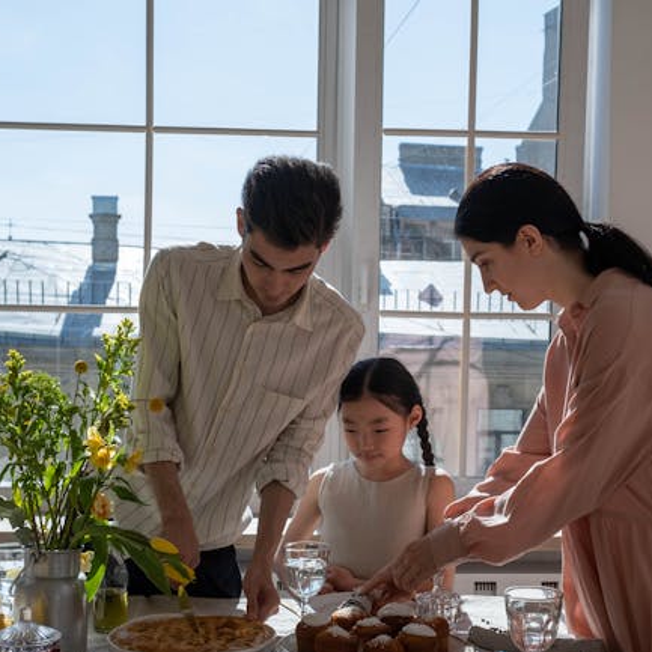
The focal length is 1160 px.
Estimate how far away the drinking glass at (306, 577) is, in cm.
176.5
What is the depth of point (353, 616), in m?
1.705
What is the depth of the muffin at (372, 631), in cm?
164.7
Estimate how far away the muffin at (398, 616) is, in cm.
169.1
